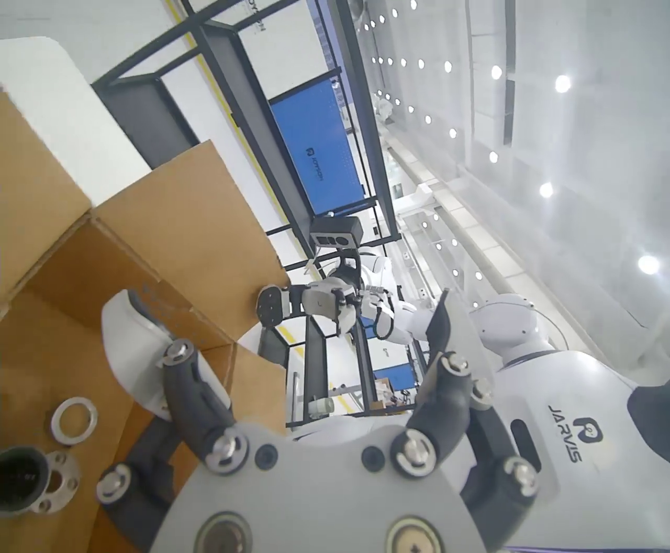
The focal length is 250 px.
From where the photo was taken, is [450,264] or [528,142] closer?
[528,142]

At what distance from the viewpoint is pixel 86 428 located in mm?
268

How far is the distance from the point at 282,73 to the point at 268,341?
8.038 feet

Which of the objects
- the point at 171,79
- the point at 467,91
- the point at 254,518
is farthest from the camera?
the point at 467,91

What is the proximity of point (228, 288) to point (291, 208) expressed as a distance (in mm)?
639

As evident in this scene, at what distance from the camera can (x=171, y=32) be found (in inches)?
20.77

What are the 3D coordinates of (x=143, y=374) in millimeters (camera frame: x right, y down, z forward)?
(-60, 32, 82)

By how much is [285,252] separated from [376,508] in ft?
9.659

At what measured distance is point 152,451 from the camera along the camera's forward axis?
77 mm

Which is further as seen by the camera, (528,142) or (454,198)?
(454,198)

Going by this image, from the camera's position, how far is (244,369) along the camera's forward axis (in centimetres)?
35.0

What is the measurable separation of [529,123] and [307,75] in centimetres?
363.7

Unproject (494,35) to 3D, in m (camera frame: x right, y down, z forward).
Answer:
(2.680, -3.778, 3.477)

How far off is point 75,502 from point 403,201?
6.316 metres

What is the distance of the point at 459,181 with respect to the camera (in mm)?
5355

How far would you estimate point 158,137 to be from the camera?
2.762 ft

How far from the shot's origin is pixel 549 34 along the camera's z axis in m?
2.788

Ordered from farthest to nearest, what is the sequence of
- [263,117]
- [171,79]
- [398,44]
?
[398,44] > [171,79] > [263,117]

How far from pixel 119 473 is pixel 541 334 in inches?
23.93

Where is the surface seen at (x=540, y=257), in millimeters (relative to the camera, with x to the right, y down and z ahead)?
(3920, -421, 4274)

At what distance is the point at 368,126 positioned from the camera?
0.747 metres

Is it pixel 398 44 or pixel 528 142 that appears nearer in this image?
pixel 528 142

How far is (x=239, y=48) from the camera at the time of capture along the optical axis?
787 millimetres
